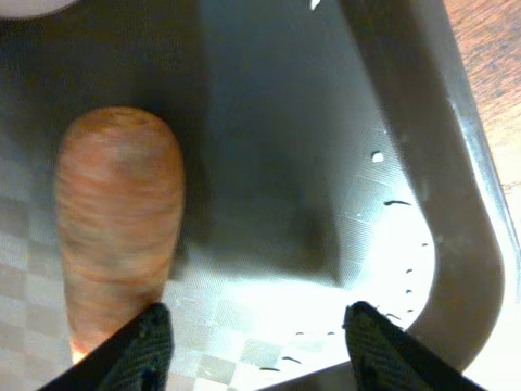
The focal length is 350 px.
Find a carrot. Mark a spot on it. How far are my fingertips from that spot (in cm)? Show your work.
Where the fingertips would meet: pixel (251, 320), depth ≈ 9.5 cm
Carrot: pixel (118, 175), depth ≈ 7.8 cm
Ahead = object depth - fingertip depth = 7.8 - 9.5 = -1.7 cm
Right of the fingertips ≈ -2.9 cm
Down from the fingertips ≈ -3.8 cm
Total distance = √(ahead² + right² + down²) = √((-1.7)² + (-2.9)² + (-3.8)²) = 5.1 cm
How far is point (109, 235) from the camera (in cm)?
8.2
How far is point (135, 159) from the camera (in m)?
0.079
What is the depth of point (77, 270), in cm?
8.7
